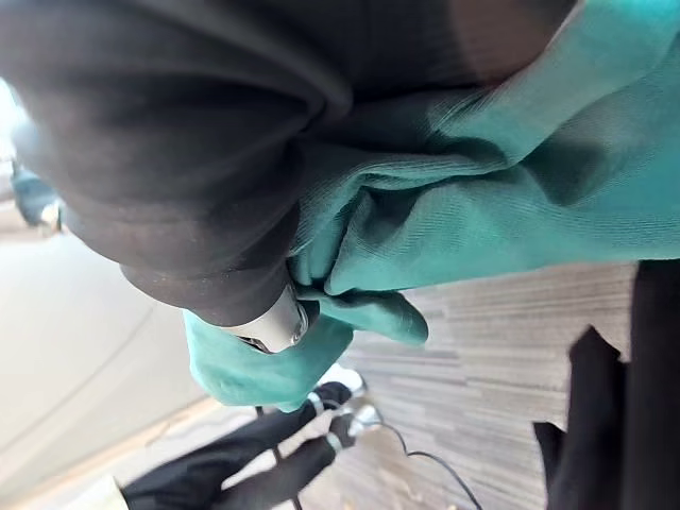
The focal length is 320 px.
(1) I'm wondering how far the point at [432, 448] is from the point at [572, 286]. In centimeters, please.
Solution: 65.4 cm.
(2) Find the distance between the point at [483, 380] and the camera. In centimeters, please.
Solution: 75.9 cm.
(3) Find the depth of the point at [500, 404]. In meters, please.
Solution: 0.740 m.
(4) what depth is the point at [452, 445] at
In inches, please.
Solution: 35.2 in.
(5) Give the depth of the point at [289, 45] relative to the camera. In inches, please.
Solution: 1.9 in.
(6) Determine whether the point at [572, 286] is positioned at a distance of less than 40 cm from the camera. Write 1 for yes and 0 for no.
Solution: 0
